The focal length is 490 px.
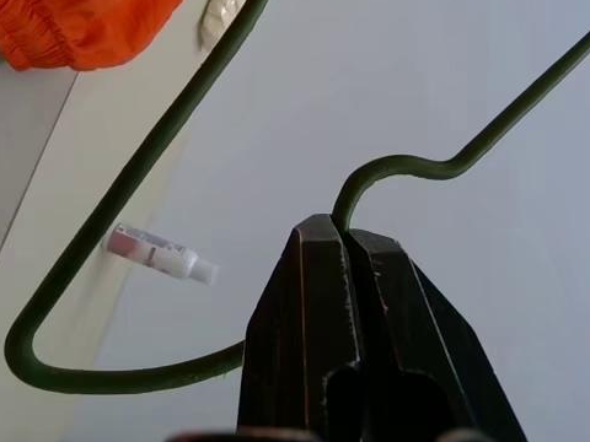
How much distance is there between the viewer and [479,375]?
0.062 m

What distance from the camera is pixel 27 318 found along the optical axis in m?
0.095

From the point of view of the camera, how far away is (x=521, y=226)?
25.06 inches

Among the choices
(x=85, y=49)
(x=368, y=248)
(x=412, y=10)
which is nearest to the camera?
(x=368, y=248)

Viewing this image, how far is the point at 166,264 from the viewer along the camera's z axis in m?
0.449

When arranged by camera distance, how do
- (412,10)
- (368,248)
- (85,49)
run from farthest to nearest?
(412,10) > (85,49) > (368,248)

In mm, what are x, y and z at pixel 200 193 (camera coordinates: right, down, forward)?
(-123, -37, 641)

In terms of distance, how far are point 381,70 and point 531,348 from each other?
0.426 meters

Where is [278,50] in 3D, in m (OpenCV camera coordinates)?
(-0.021, -0.223, 0.630)

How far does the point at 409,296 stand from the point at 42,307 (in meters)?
0.072

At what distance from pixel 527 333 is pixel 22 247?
61.2 cm

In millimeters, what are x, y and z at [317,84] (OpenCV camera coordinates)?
(30, -181, 634)

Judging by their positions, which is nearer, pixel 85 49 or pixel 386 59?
pixel 85 49

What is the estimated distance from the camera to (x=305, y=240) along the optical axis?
0.259ft

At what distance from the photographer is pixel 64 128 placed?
0.971ft

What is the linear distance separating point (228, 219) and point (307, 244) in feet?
1.881

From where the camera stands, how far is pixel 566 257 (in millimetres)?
642

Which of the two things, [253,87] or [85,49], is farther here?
[253,87]

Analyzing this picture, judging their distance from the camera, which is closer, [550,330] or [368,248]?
[368,248]

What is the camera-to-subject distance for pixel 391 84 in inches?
24.95

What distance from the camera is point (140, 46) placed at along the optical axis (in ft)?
0.906

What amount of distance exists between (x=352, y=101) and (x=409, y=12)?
0.457 feet

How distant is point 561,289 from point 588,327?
0.220 feet
